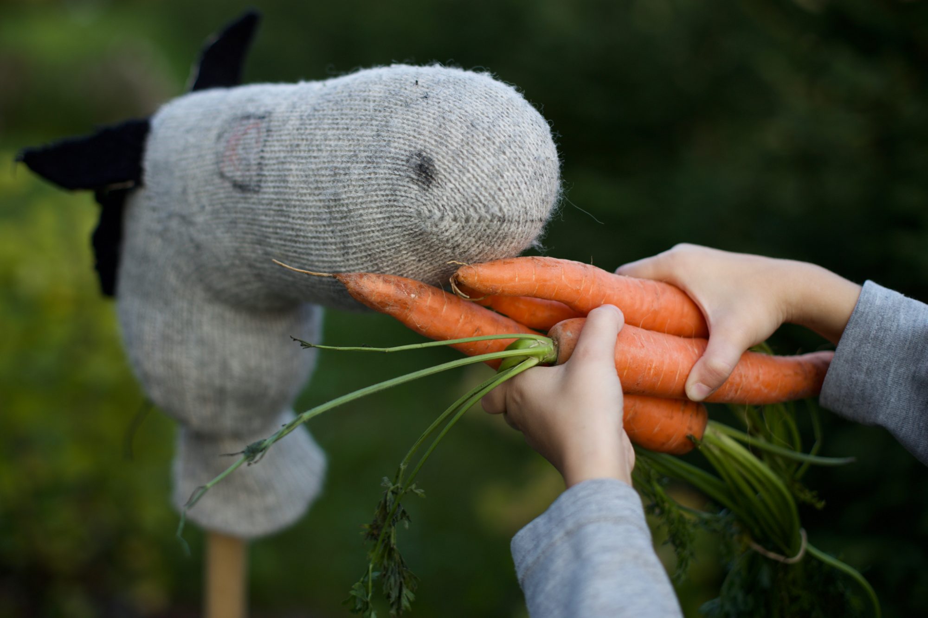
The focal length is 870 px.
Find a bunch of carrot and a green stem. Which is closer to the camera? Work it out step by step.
Bunch of carrot: at (636, 364), depth: about 39.4 cm
Green stem: at (344, 399), depth: about 34.3 cm
Compare the depths: 34.3 < 39.4
Closer to the camera: green stem
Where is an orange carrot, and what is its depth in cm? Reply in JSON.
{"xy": [475, 322], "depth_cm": 39.8}
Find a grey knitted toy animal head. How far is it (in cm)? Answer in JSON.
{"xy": [297, 213], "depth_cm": 36.9}
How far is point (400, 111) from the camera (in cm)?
35.0
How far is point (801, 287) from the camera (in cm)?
39.5
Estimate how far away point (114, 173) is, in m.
0.424
